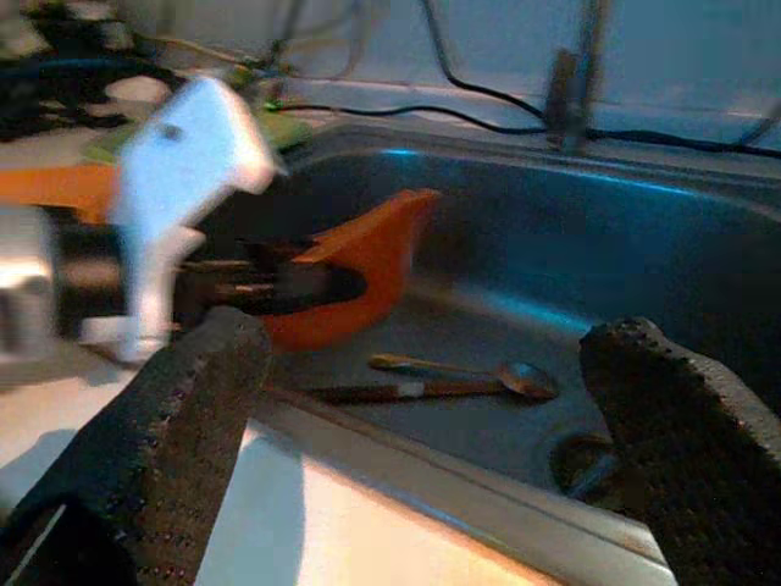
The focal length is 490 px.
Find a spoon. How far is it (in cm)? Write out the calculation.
Location: (525, 379)
Opposite edges: (385, 354), (554, 385)
Size in the image = √((554 − 385)² + (385 − 354)²) = 172 px
Actual size ≈ 17.3 cm
Distance from the camera = focal length × actual size ÷ size in the image = 490 × 17.3 ÷ 172 = 49.3 cm
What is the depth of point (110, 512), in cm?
5.3
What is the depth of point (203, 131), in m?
0.151
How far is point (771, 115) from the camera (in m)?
0.455
